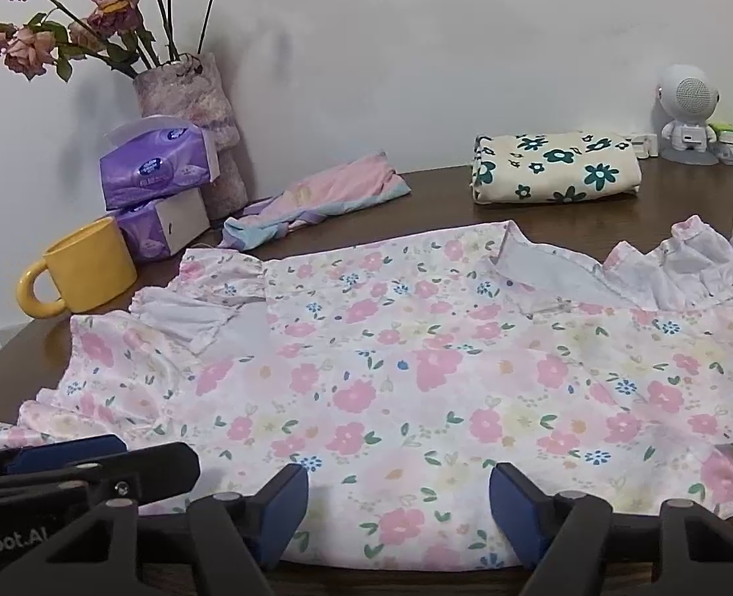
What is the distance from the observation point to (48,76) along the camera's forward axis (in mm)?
748

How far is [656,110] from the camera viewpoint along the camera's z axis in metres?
0.57

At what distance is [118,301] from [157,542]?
46.5cm

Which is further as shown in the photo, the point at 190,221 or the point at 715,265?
the point at 190,221

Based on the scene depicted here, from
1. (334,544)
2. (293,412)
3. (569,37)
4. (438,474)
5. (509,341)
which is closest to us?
(334,544)

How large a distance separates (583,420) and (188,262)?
0.36m

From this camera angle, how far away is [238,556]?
68 mm

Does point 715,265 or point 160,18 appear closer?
point 715,265

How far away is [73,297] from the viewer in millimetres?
476

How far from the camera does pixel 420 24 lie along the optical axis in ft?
1.99

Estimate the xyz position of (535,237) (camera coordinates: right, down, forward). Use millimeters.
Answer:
(134, -51, 379)

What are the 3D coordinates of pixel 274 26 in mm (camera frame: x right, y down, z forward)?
(-141, -406, 644)

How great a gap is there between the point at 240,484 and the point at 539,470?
0.399 ft

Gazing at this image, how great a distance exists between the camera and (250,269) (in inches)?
15.45

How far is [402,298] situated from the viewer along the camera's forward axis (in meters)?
0.32

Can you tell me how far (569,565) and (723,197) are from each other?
0.50m

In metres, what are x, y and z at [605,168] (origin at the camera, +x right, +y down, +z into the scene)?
(0.223, -0.129, 0.419)

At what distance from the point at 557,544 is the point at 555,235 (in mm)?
344

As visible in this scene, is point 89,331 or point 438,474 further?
point 89,331

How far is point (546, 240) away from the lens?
0.37 m

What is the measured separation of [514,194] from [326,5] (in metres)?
0.42

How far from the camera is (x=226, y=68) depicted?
0.69 m

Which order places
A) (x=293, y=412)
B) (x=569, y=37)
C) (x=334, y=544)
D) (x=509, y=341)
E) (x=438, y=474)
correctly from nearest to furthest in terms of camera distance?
(x=334, y=544) → (x=438, y=474) → (x=293, y=412) → (x=509, y=341) → (x=569, y=37)
